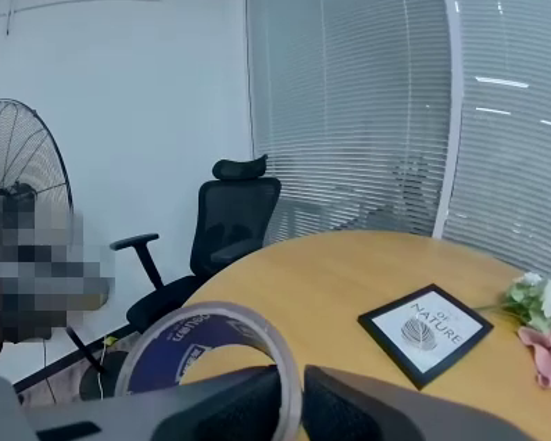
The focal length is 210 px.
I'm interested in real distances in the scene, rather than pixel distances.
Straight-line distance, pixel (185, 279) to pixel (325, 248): 81.4 cm.
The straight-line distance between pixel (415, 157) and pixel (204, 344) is 84.8 cm.
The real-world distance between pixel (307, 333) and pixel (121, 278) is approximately 127.7 cm.
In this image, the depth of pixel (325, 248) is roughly 59.8 cm.
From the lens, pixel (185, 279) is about 105.6 cm away.
